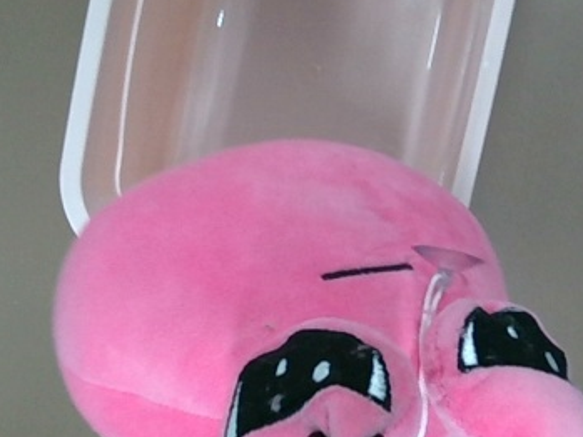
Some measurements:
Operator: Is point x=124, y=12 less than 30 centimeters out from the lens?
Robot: No.
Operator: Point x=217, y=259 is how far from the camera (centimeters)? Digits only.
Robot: 21.4
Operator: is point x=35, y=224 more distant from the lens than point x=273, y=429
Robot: Yes.
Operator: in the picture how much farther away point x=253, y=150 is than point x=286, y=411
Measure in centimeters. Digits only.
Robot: 8.1
